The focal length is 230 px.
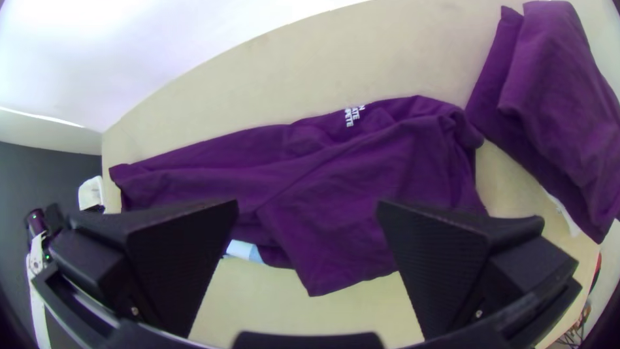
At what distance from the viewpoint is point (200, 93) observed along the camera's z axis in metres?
0.330

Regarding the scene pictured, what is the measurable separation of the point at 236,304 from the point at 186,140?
287mm

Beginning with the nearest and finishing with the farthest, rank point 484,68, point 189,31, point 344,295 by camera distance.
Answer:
1. point 484,68
2. point 344,295
3. point 189,31

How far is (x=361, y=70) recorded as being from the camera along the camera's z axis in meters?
0.258

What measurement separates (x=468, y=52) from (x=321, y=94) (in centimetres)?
21.8

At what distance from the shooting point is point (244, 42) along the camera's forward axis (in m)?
0.307

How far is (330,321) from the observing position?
0.892ft

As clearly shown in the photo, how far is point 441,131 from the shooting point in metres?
0.188

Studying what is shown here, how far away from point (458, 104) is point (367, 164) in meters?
0.150

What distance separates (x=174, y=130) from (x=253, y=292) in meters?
0.307

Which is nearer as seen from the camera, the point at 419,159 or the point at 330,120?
the point at 419,159

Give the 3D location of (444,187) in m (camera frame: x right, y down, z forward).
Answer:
(0.134, 0.016, 0.196)

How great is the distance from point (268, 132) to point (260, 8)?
0.926 feet

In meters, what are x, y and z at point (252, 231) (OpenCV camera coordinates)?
(-0.070, 0.070, 0.264)

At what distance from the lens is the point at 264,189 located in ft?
0.818

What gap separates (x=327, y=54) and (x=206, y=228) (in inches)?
10.70

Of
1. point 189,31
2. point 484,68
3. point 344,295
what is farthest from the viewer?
point 189,31

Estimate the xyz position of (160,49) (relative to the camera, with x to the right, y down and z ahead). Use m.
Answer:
(-0.359, -0.283, 0.383)

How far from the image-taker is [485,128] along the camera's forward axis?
0.197 meters

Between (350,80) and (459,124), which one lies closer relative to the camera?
(459,124)

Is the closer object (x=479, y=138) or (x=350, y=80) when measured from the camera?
(x=479, y=138)

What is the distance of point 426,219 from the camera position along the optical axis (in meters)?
0.067

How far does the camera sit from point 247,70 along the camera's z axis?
304mm
